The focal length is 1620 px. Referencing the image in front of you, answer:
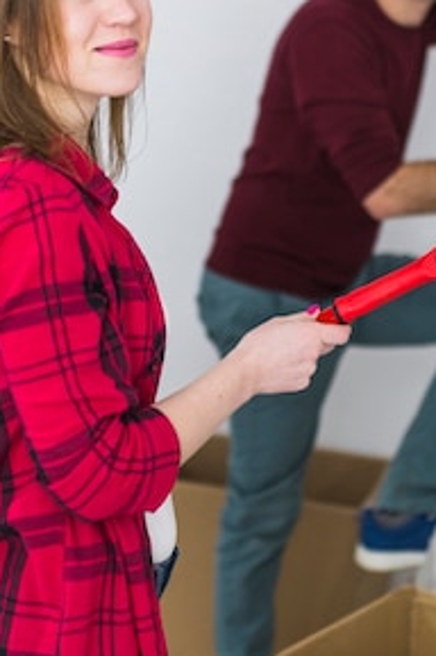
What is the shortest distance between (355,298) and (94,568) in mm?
318

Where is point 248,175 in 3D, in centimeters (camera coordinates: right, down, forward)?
(5, -23, 248)

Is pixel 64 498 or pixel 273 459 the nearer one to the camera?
pixel 64 498

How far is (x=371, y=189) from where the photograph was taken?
2.22 m

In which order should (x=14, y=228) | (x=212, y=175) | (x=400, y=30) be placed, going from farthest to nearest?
(x=212, y=175) → (x=400, y=30) → (x=14, y=228)

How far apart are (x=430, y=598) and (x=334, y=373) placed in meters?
0.70

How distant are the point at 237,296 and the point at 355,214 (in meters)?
0.21

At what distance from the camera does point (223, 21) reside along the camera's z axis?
2.81 metres

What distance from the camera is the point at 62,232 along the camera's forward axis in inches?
47.6

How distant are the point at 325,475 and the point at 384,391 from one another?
0.19 meters

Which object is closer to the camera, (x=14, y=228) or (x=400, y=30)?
(x=14, y=228)

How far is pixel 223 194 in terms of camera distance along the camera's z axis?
2899 millimetres

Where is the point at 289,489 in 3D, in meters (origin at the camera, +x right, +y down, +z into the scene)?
(0.11, 0.25, 2.48)

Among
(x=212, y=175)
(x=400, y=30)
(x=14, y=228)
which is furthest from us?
(x=212, y=175)

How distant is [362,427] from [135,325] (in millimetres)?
1682

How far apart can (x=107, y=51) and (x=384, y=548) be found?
1.35 meters

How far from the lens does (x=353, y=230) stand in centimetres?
242

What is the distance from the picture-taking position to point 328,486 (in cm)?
291

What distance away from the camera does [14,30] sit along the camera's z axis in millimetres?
1274

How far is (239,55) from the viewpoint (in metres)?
2.82

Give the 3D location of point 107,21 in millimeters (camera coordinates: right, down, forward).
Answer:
(-87, -241, 1279)

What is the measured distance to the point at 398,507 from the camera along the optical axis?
2.46m

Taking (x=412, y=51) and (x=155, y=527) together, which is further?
(x=412, y=51)
